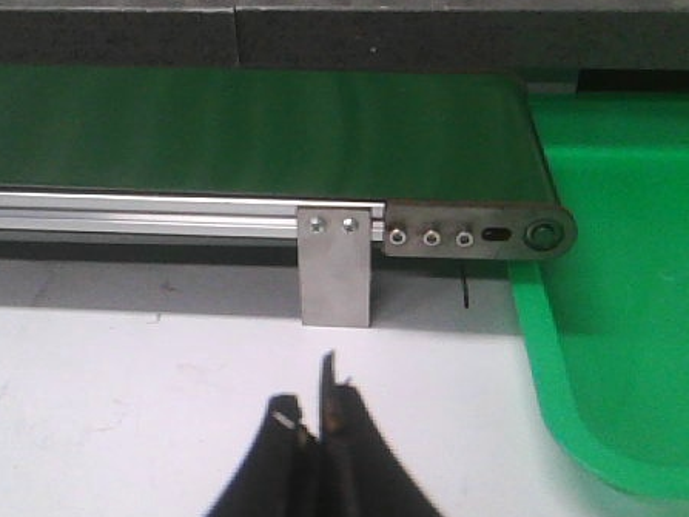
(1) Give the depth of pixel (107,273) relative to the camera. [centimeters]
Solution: 40.4 centimeters
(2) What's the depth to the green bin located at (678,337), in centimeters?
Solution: 36.4 centimeters
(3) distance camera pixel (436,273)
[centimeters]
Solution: 40.3 centimeters
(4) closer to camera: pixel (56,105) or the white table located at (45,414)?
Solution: The white table located at (45,414)
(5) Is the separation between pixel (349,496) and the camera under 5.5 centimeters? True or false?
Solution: False
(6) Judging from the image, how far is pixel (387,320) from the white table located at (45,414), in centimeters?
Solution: 16.2 centimeters
